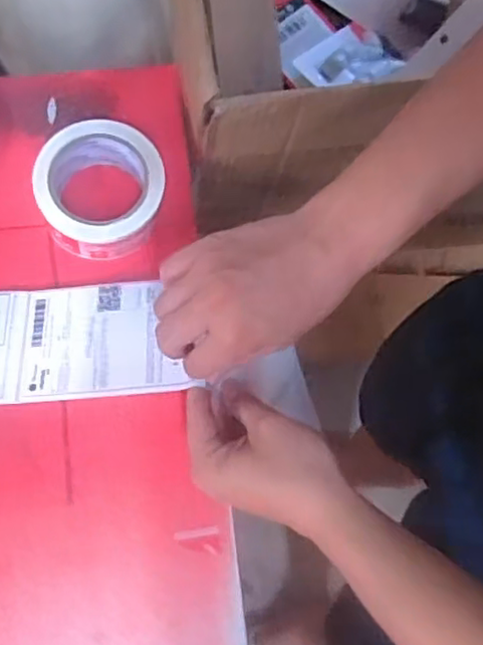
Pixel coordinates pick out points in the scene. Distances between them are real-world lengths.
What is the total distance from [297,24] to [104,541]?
651mm

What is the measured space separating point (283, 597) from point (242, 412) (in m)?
0.943

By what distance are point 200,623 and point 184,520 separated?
78 millimetres

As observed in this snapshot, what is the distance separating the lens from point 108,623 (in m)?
0.501

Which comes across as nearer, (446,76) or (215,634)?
(446,76)

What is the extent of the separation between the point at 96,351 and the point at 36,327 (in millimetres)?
59

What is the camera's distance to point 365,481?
116.4 cm

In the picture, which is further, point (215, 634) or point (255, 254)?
point (215, 634)

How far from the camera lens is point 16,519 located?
0.505 meters

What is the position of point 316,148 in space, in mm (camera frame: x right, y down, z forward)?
(62, -150, 586)

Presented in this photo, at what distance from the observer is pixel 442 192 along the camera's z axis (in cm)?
42.3

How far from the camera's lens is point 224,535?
528 millimetres

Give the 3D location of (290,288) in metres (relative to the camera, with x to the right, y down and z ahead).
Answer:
(0.028, -0.020, 0.417)

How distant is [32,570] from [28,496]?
5.6 cm

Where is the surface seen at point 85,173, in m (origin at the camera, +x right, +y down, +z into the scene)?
(-0.145, -0.136, 0.594)

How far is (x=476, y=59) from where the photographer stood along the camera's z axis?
1.338 ft

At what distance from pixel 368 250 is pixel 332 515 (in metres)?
0.169

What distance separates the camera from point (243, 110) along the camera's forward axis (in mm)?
501

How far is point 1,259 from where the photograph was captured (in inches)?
22.00

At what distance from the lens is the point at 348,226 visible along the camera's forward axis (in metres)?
0.425
